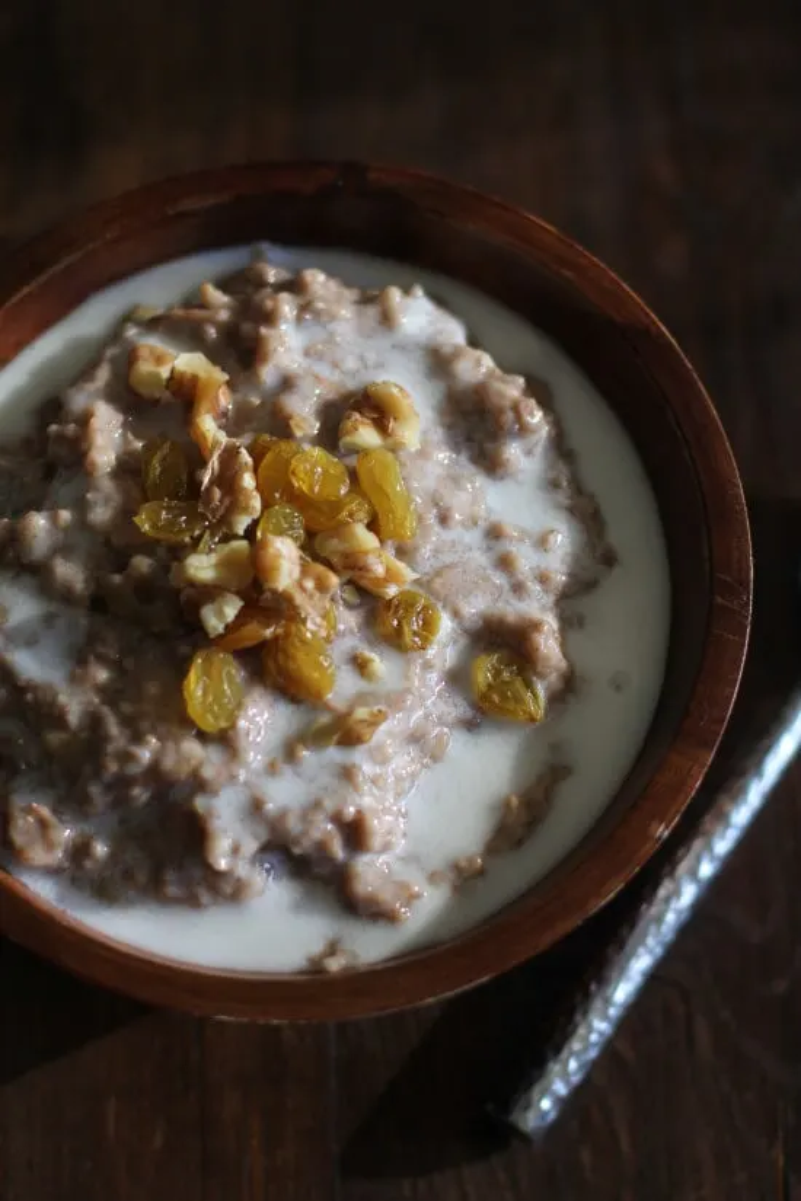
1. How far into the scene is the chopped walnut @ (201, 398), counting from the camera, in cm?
34.5 cm
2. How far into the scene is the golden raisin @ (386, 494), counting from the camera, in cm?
34.0 cm
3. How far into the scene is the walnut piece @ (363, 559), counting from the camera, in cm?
33.4 cm
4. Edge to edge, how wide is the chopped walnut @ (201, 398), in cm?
0.9 cm
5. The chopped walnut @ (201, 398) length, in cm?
1.8 cm
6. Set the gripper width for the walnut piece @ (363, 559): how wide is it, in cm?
0.8 cm
